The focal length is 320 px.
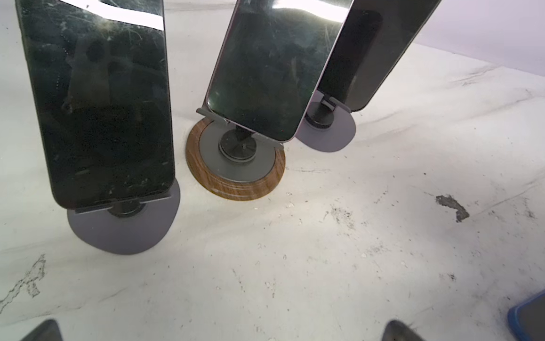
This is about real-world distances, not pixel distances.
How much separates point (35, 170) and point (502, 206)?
44.0cm

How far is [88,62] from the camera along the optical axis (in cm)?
15.3

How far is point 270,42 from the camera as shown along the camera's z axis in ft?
0.71

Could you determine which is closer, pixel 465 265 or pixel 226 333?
pixel 226 333

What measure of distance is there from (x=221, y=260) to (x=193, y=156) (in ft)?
0.29

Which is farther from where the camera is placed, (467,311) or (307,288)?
(467,311)

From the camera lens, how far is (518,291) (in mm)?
308

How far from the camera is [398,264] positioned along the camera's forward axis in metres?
0.29

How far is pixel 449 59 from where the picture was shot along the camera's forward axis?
0.51 m

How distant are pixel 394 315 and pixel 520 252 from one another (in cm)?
15.8

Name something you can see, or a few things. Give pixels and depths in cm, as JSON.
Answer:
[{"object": "glossy black phone", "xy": [94, 67], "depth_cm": 15.6}]

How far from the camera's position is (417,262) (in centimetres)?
29.2

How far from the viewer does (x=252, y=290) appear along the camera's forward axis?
236mm

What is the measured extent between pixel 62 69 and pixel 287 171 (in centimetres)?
20.5

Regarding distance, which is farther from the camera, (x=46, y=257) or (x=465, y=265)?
(x=465, y=265)

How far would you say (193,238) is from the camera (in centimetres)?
24.3

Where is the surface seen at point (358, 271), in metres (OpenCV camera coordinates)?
(0.066, 0.075, 0.271)

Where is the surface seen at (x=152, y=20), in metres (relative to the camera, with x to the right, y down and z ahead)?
(-0.066, -0.077, 0.164)
